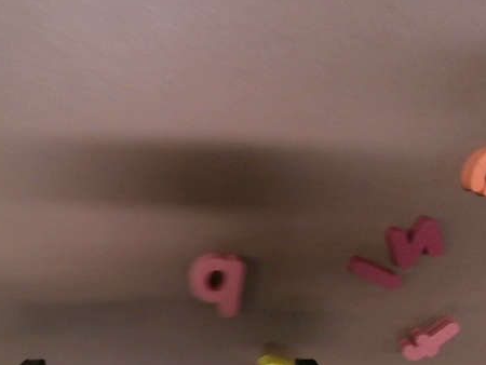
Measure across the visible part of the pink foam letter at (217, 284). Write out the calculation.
Physical size ~ 2.7 cm
Endpoints: (189, 281), (242, 287)
Apparent size = sqrt((242 - 189)**2 + (287 - 281)**2) = 53 px
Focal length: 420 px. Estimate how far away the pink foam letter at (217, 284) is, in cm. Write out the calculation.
Distance from the camera = focal length * physical size / apparent size = 420 * 2.7 / 53 = 21.4 cm
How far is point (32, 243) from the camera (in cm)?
20.3
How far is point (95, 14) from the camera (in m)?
0.176
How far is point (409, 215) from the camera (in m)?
0.215
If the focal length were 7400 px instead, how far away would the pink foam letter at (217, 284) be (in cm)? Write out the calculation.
Distance from the camera = focal length * physical size / apparent size = 7400 * 2.7 / 53 = 377.0 cm
